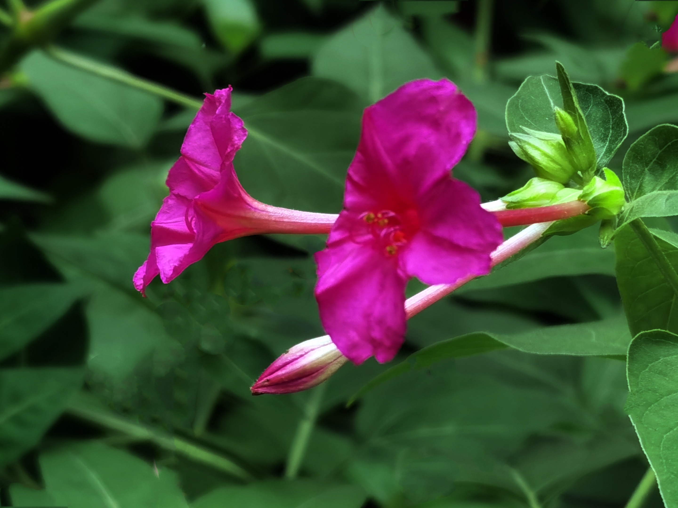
how big is the slender flower tube at (330,358) lengthwise
Answer in a sentence.
The span of the slender flower tube at (330,358) along its longest direction is 40 mm.
Say which is nearer to the lens: the pink trumpet flower at (403,217) or the green stem at (158,439). Answer in a sentence.
Comparing the pink trumpet flower at (403,217) with the green stem at (158,439), the nearer to the camera is the pink trumpet flower.
dist the ruffled petal at (192,186) to the pink trumpet flower at (403,217)? Answer in a sentence.
The ruffled petal at (192,186) and the pink trumpet flower at (403,217) sit about 29 mm from each other.
